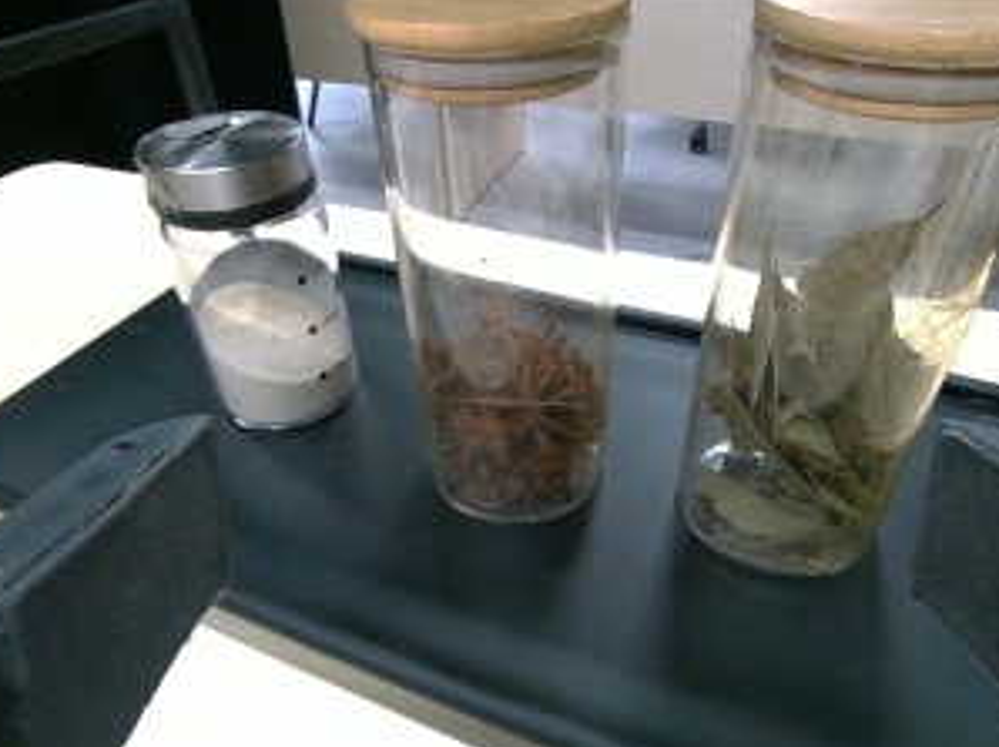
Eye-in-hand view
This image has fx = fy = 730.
Question: If a depth image from this camera shows near things brighter, would the wooden lid near 906,28 appear darker than the spice jar near 226,165?
Answer: no

Question: Which way does the bay-leaf jar near 910,82 slide in the picture if it's pulled toward the spice jar near 226,165, right or left?
Answer: left

Question: If two balls were rolled at equal speed straight from the camera, one to the spice jar near 226,165 and one to the bay-leaf jar near 910,82, which object would be hit later, the spice jar near 226,165 or the bay-leaf jar near 910,82?
Answer: the spice jar

Question: Taking error as where the robot ended minus where it should be, in image x increasing rightward: if it should be at the bay-leaf jar near 910,82 but ended at the spice jar near 226,165, is the error positive or negative?
Answer: negative

